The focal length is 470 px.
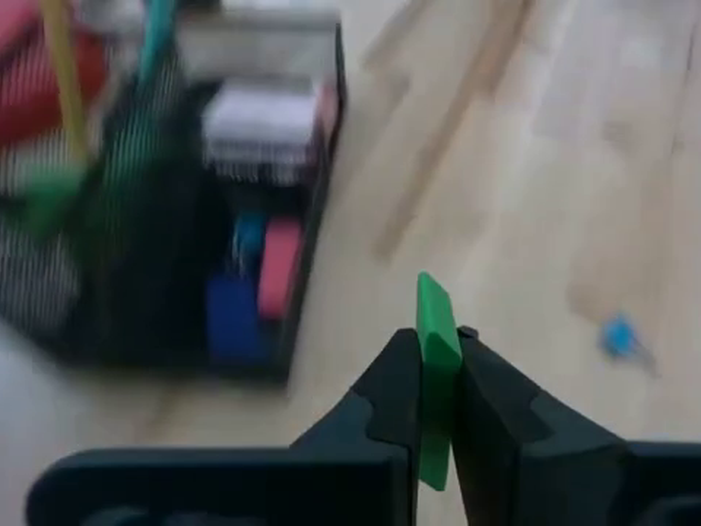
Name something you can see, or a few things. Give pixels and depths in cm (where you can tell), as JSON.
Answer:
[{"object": "black organizer", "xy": [162, 250]}, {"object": "yellow pencil", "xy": [60, 73], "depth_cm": 18.9}]

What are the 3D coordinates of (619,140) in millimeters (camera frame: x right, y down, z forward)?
(177, -80, 296)

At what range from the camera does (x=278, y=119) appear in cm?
27.9

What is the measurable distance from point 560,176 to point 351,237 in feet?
0.45

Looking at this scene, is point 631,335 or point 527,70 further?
point 527,70

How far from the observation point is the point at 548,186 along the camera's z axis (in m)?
0.28

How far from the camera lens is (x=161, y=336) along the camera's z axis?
0.735 feet

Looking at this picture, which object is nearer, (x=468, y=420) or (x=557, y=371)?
(x=468, y=420)

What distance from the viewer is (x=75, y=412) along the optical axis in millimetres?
211

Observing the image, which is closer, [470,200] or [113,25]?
[470,200]

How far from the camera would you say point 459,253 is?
0.25 meters

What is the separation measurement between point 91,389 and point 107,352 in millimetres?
17

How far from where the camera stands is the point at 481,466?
68 millimetres

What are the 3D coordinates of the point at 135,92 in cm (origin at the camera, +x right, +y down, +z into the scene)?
(-11.5, -9.1, 26.3)

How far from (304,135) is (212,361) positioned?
5.20 inches

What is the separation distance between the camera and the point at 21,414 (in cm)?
21.1

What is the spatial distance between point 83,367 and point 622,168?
31.5 cm

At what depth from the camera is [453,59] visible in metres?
0.34
